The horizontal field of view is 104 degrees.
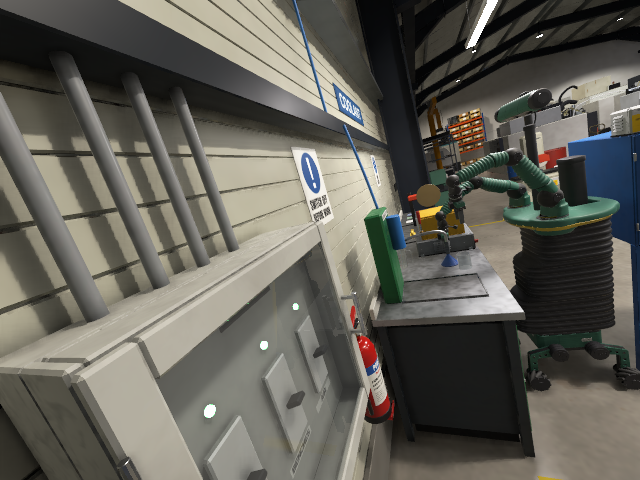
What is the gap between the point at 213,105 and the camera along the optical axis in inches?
27.13

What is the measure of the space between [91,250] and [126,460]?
0.326m

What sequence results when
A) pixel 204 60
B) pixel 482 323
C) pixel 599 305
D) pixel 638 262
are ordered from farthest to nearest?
1. pixel 599 305
2. pixel 638 262
3. pixel 482 323
4. pixel 204 60

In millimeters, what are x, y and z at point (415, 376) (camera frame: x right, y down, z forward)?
(561, 802, 1483)

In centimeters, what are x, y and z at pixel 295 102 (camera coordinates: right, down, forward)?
(-10.0, -56.2, 103.1)

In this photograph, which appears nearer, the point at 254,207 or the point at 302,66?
the point at 254,207

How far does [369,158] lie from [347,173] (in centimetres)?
122.5

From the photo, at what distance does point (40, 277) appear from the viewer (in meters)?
0.351

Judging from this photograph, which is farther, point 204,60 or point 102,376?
point 204,60

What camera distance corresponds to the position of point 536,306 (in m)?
1.604

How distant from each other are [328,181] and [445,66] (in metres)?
18.513

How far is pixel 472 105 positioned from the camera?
21.249 m

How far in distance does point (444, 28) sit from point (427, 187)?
11455 mm

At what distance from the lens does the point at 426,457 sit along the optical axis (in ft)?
4.789

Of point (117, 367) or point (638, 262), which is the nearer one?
point (117, 367)

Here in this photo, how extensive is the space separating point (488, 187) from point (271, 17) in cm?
160.7

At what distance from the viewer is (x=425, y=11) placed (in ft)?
25.614

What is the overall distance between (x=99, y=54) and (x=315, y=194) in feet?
3.103

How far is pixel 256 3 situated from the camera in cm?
110.0

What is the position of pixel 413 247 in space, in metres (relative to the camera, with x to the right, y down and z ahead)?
(0.890, 0.071, 2.402)

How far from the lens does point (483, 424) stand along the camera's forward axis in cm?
142.1

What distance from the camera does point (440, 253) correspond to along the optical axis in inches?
80.80

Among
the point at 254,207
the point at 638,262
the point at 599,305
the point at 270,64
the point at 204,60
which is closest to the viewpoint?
the point at 204,60
